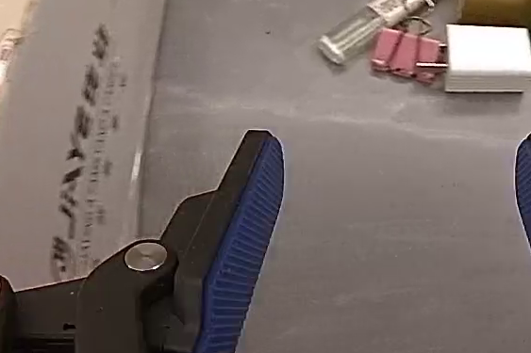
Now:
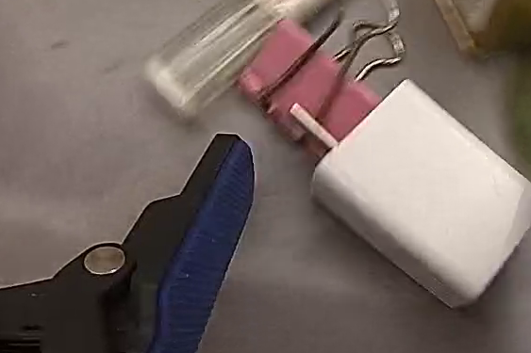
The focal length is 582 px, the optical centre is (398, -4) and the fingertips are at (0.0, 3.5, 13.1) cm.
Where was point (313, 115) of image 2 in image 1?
[410, 69]
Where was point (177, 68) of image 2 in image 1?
[335, 40]
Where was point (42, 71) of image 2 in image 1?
[260, 45]
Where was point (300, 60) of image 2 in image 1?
[400, 41]
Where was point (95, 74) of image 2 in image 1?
[290, 46]
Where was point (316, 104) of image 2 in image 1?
[407, 58]
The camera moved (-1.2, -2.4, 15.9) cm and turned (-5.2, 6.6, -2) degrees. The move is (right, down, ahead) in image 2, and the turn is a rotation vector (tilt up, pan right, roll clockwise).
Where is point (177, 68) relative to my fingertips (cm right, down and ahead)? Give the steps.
Same point in image 1: (335, 40)
Lens distortion: too large to triangulate
Estimated depth ~ 13.5 cm
Right of the camera ~ -5.4 cm
Down from the camera ~ 1.8 cm
Offset = (right, down, depth) - fingertips = (-5.4, 1.8, 13.5) - (0.0, 3.5, 13.1) = (-5.4, -1.7, 0.4) cm
Between the fingers? no
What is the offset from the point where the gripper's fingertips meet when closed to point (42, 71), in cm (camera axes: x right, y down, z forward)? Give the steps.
Same point in image 1: (260, 45)
Lens distortion: too large to triangulate
Estimated depth ~ 13.3 cm
Right of the camera ~ -9.4 cm
Down from the camera ~ 2.0 cm
Offset = (right, down, depth) - fingertips = (-9.4, 2.0, 13.3) - (0.0, 3.5, 13.1) = (-9.4, -1.5, 0.2) cm
Between the fingers? no
